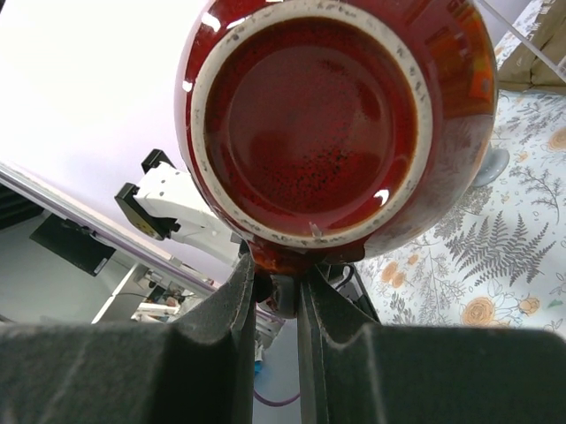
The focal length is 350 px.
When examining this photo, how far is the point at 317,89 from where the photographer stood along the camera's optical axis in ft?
0.29

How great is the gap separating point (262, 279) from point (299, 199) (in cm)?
4.1

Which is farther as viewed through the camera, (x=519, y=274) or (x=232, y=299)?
(x=519, y=274)

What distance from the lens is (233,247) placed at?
0.53 metres

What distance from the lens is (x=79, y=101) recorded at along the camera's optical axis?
790 millimetres

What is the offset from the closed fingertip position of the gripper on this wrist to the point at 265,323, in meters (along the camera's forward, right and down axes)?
(0.771, -0.045, 0.267)

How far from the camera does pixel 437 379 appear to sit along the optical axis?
31 mm

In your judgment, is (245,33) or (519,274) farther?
(519,274)

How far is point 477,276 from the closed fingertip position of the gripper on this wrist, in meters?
0.35

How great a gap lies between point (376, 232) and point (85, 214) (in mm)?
913

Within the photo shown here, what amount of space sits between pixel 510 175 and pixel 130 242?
0.81m

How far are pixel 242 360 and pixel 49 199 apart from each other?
94.7 cm

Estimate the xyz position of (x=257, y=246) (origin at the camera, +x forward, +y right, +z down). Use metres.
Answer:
(0.106, -0.008, 0.009)

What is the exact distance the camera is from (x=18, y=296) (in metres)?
2.67

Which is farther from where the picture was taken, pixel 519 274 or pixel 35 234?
pixel 35 234

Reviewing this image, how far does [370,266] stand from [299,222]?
0.59m

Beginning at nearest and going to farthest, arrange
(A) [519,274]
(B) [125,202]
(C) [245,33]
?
1. (C) [245,33]
2. (A) [519,274]
3. (B) [125,202]

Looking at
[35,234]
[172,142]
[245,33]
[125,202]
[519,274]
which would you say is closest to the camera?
[245,33]

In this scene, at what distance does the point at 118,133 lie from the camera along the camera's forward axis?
2.682 feet

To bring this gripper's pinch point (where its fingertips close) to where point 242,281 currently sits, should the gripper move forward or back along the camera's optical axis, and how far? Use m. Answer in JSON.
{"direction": "back", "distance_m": 0.040}

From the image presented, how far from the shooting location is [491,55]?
8.9cm

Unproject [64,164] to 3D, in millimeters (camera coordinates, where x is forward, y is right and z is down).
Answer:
(847, -539, -126)

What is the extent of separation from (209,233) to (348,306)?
452mm

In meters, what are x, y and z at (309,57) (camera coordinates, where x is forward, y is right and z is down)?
(0.085, 0.007, -0.039)

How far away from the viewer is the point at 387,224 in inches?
3.83

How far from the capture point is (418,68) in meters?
0.08

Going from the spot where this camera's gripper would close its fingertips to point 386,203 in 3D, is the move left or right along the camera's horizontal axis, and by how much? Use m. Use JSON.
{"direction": "right", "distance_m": 0.028}
